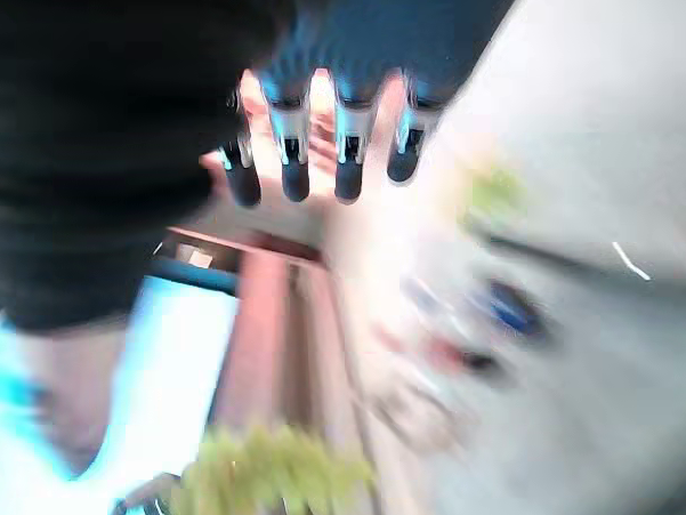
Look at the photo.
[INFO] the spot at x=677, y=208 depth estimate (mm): 433
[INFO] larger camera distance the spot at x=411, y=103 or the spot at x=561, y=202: spot at x=561, y=202
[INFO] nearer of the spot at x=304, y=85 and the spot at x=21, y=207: spot at x=304, y=85
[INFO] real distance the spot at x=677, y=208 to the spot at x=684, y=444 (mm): 258
